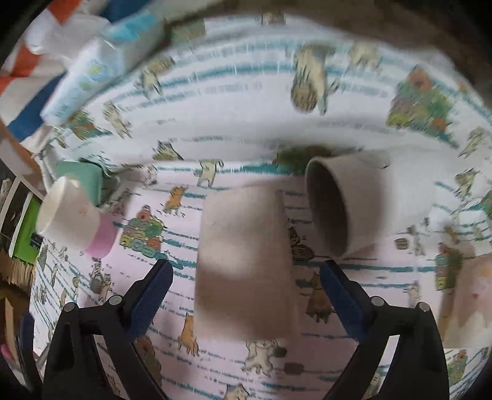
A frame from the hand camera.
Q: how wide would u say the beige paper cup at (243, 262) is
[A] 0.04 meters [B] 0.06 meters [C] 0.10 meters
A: [B]
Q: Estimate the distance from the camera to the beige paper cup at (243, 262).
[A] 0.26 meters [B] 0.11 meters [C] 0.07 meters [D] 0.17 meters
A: [B]
